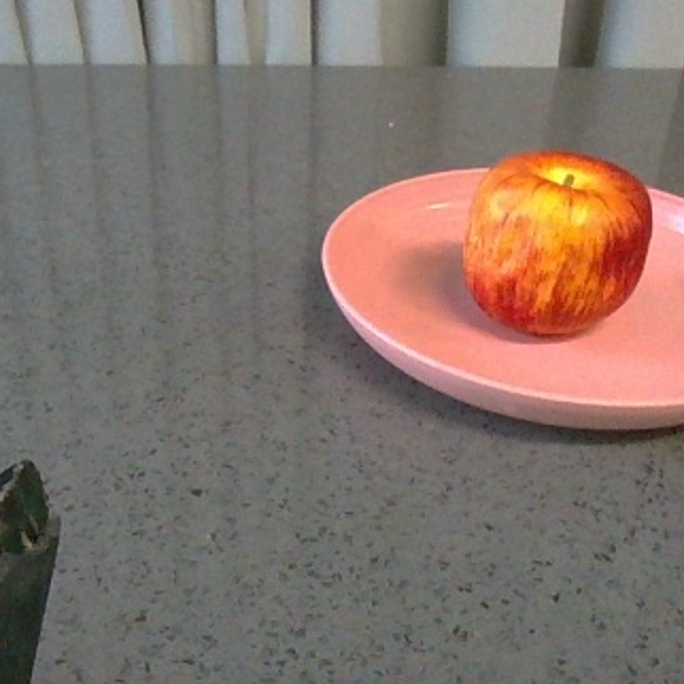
- Wider than 2.8 centimetres? I mean the apple. (Y/N)
- Y
- Checking: how far is the apple from my camera right now in cm? Round it. Say it as you would aloud.
- Thirty centimetres
